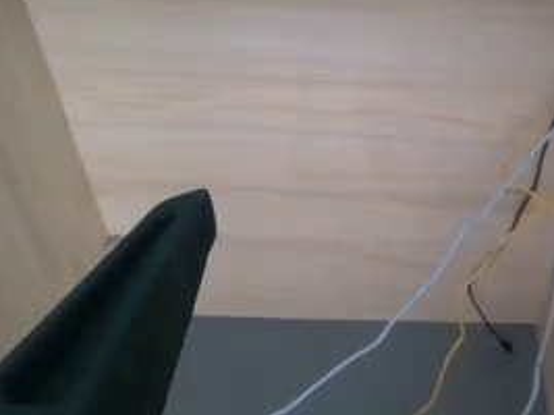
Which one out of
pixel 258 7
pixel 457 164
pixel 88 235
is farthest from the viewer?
pixel 88 235

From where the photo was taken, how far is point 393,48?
909mm

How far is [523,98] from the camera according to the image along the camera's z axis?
925mm

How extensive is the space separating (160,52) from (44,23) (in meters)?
0.14

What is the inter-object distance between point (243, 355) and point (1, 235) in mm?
481

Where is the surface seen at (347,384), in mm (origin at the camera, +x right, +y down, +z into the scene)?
(119, 301, 1193)

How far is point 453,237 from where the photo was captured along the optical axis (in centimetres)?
111.8

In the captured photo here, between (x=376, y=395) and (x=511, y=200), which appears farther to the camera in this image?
(x=376, y=395)

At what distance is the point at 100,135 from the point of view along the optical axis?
1081mm

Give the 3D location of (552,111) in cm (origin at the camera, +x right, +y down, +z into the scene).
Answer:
(37.4, -13.3, 93.0)

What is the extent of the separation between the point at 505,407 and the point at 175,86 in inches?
28.24

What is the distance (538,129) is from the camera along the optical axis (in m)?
0.95

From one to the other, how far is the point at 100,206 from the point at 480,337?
663 mm

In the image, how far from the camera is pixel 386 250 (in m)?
1.16

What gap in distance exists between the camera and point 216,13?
91.9 cm

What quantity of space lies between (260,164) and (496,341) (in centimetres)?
52.5

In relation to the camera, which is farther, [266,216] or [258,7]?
[266,216]

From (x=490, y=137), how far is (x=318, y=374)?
1.656 ft

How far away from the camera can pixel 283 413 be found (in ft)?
3.86

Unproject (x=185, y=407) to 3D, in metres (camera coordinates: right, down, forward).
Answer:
(-0.144, 0.330, 1.210)

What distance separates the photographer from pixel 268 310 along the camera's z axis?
1.30m

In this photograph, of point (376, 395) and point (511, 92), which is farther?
point (376, 395)

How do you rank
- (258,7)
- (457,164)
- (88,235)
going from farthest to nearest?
(88,235), (457,164), (258,7)
